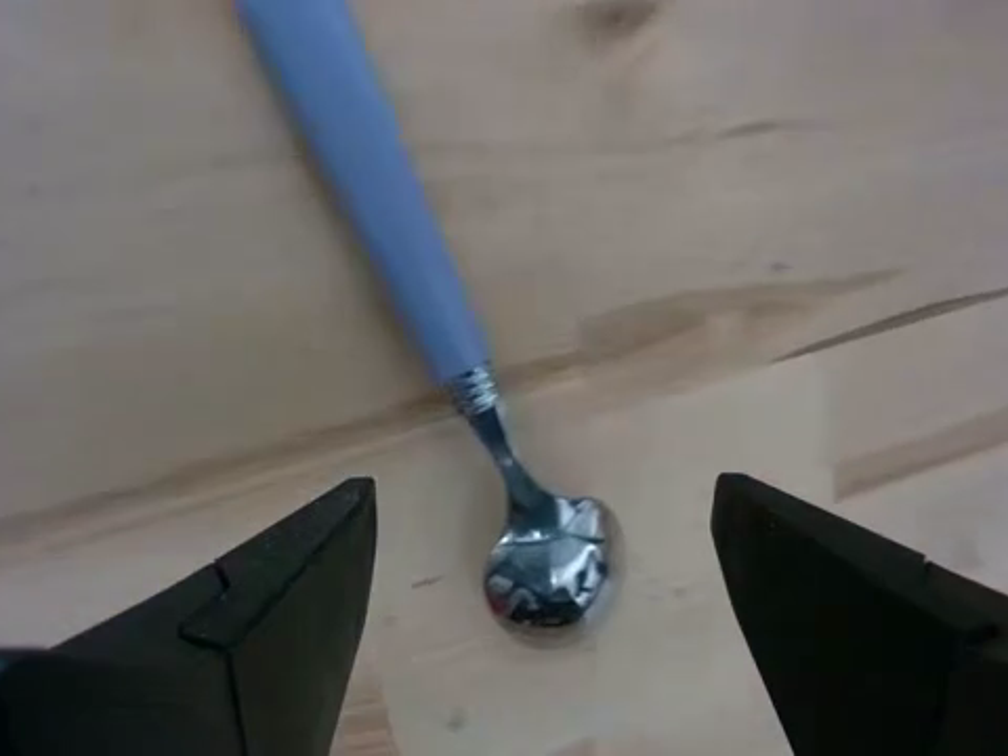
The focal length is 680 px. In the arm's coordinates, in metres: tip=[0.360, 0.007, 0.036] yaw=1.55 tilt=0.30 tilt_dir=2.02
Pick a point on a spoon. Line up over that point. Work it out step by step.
Spoon: pixel (437, 334)
Where the gripper would land: (481, 432)
Offset right in the image ≈ -0.010 m
Offset up in the image ≈ 0.023 m
Image right, in the arm's axes = (cos(yaw), sin(yaw)) = (cos(1.55), sin(1.55)) = (0.021, 1.000)
Image up, in the arm's axes = (-sin(yaw), cos(yaw)) = (-1.000, 0.021)
Move = offset right * image right + offset up * image up = -0.010 * (0.021, 1.000) + 0.023 * (-1.000, 0.021) = (-0.023, -0.010) m
Goal = tip + move = (0.360, 0.007) + (-0.023, -0.010) = (0.337, -0.003) m
Distance to move = sqrt((-0.023)^2 + (-0.010)^2) = 0.025 m
Already lined up (within 0.02 m)? 0.025 >= 0.02, so no
